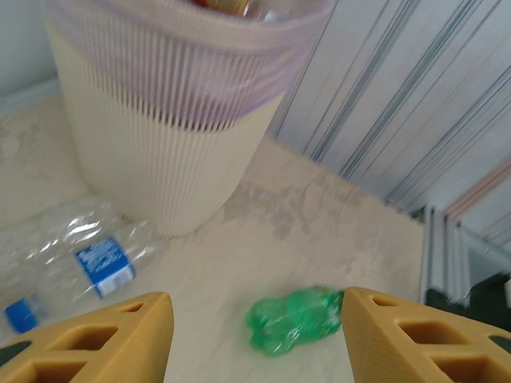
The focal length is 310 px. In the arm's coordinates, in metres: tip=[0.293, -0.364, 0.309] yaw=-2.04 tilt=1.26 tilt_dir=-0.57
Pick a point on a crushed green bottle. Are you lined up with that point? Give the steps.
Crushed green bottle: at (295, 321)
Spot straight below the gripper: below the picture
Gap right in the picture: about 0.117 m
Gap up in the picture: about 0.097 m
Picture right, in the arm's axes = (cos(yaw), sin(yaw)) = (cos(-2.04), sin(-2.04)) = (-0.452, -0.892)
Picture up, in the arm's axes = (-sin(yaw), cos(yaw)) = (0.892, -0.452)
Move = gap right * picture right + gap up * picture up = 0.117 * (-0.452, -0.892) + 0.097 * (0.892, -0.452) = (0.034, -0.148) m
Target = tip + move = (0.293, -0.364) + (0.034, -0.148) = (0.327, -0.512) m
Length of the move = sqrt(0.034^2 + (-0.148)^2) = 0.152 m
Lined up (within 0.02 m)? 0.152 >= 0.02, so no
